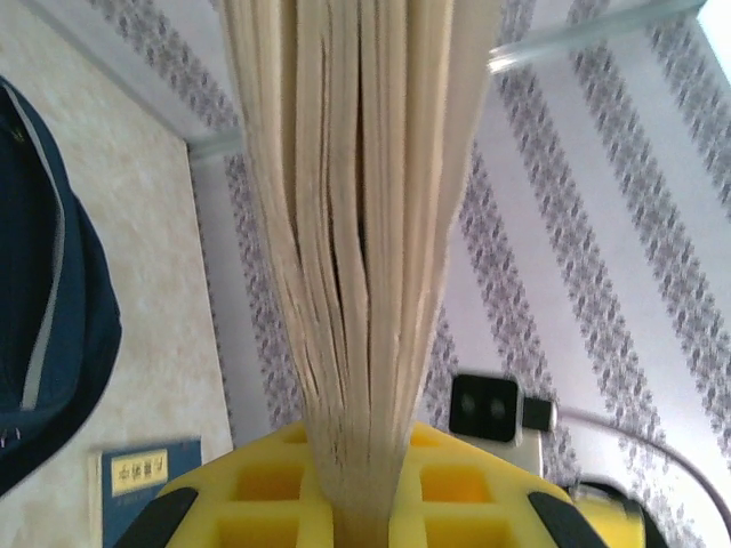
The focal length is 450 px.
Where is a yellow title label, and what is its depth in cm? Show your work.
Location: (141, 470)
Edges: (136, 455), (142, 487)
Span in pixels = sqrt((142 - 136)^2 + (487 - 455)^2) = 33 px
Physical span ≈ 3.3 cm
Distance = focal length * physical span / span in pixels = 450 * 3.3 / 33 = 45.0 cm
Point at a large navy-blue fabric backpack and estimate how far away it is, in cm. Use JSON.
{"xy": [59, 311], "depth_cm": 28.5}
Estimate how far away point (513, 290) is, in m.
0.75
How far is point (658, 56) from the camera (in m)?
0.77
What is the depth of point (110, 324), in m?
0.35
